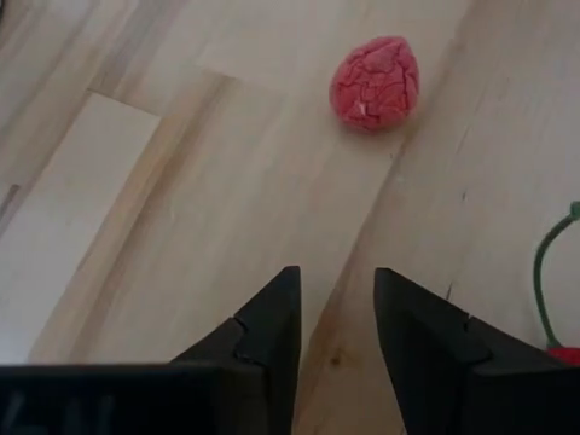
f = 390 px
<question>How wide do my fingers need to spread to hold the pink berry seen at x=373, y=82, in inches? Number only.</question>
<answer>1.1</answer>
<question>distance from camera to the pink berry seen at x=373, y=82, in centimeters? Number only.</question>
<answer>12.1</answer>
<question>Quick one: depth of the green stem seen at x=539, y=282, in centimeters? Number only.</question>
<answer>11.2</answer>
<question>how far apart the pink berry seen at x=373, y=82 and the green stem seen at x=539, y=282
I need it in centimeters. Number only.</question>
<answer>7.7</answer>
